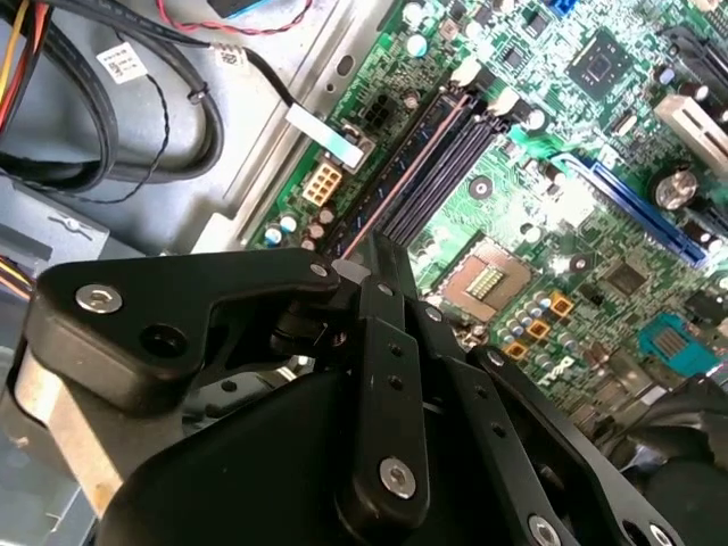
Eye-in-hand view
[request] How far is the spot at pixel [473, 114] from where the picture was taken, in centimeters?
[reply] 20
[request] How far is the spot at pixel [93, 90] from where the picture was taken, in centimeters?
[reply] 17
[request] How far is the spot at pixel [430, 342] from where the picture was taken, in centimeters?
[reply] 11
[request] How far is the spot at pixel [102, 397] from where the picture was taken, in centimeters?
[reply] 6
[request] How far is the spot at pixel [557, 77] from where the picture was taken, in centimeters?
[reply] 20
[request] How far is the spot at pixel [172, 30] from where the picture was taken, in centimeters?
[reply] 18
